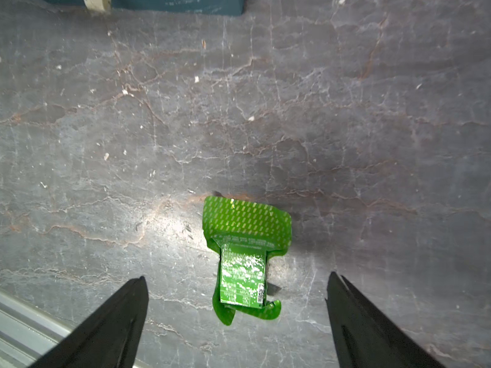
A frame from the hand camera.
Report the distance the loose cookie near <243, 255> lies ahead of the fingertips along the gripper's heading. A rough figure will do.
about 4cm

